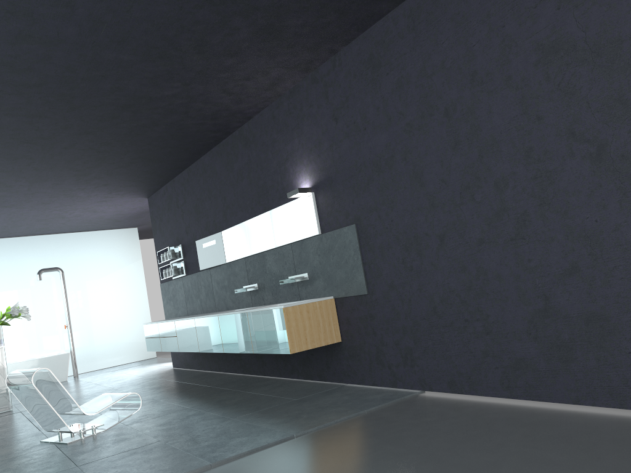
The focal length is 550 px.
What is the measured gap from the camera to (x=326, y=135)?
21.3ft

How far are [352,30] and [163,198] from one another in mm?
6775

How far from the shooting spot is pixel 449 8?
4.81 meters

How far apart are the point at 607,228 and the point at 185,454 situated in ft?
12.5

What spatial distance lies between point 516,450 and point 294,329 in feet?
10.5

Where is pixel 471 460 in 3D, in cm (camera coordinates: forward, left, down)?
(349, -99, 135)

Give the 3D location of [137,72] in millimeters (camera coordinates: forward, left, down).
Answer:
(5799, 1894, -1863)

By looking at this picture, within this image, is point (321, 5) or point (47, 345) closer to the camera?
point (321, 5)

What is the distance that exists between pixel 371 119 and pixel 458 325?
2.32 meters

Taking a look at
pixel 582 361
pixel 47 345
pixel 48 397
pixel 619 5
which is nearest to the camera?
pixel 619 5

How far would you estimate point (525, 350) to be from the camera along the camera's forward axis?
4523 mm

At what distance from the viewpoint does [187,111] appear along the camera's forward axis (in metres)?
7.18

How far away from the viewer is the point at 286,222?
7340 millimetres

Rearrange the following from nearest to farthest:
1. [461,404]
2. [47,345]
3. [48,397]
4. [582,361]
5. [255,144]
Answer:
[582,361]
[461,404]
[48,397]
[255,144]
[47,345]

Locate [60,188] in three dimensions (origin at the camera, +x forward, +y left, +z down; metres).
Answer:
(10.03, 4.68, -1.10)

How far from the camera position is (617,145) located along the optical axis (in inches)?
148

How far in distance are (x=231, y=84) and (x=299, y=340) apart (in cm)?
314

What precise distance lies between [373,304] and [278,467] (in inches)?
97.8

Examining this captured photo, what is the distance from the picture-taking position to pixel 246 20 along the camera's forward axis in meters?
5.08

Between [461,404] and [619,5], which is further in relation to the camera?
[461,404]

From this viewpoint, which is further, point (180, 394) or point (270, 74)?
point (180, 394)

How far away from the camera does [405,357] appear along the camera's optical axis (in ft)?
18.8

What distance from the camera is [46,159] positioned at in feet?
26.9
